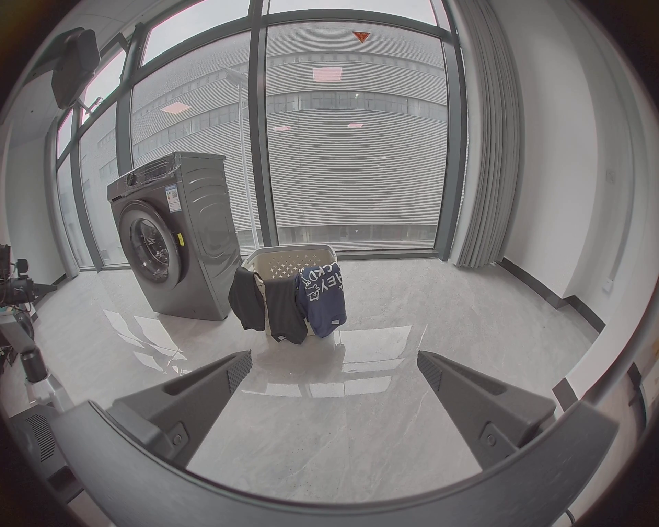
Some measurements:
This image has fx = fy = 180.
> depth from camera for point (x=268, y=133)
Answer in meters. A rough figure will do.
Maybe 1.09 m.
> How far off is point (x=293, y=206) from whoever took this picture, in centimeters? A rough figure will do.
Maybe 135 cm.
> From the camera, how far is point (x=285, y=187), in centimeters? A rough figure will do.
Close to 128 cm.
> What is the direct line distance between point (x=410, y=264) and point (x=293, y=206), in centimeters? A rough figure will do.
Roughly 106 cm.
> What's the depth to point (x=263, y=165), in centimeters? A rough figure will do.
109 cm, roughly.
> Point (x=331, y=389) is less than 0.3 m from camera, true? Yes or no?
No
